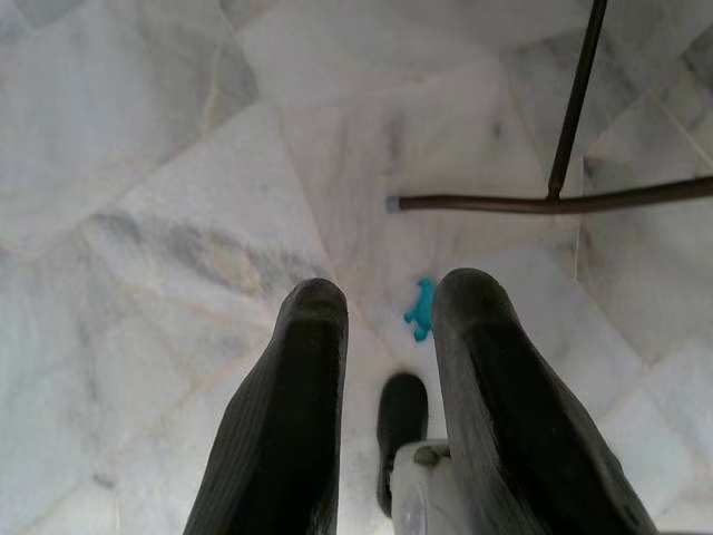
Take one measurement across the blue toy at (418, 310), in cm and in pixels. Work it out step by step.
Actual size ≈ 9.0 cm
Edge pixels: (416, 340), (422, 279)
Size in the image = √((422 - 416)² + (340 - 279)²) = 61 px
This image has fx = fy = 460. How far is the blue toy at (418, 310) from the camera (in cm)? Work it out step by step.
Distance = focal length × actual size / size in the image = 460 × 9.0 / 61 = 67.9 cm
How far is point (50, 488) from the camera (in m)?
0.627
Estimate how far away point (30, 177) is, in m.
0.702
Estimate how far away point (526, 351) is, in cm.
7.2
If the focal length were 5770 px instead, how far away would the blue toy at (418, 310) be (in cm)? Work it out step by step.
Distance = focal length × actual size / size in the image = 5770 × 9.0 / 61 = 851.3 cm
